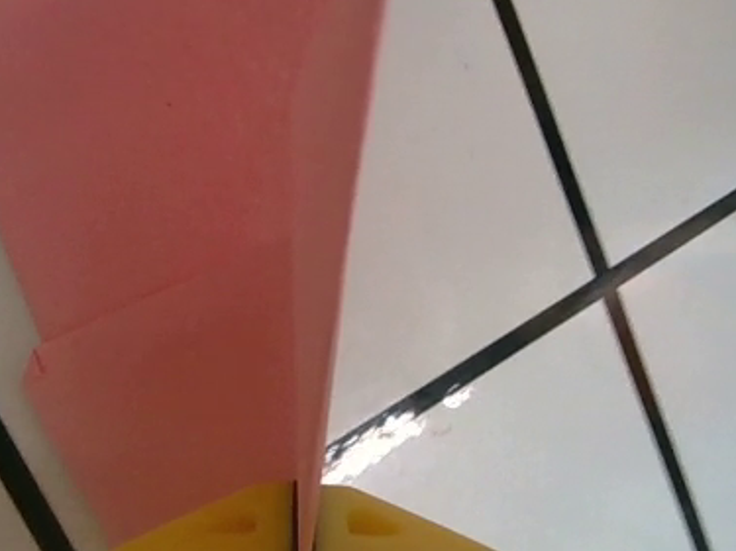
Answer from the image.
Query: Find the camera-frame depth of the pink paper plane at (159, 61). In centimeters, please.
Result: 10.4
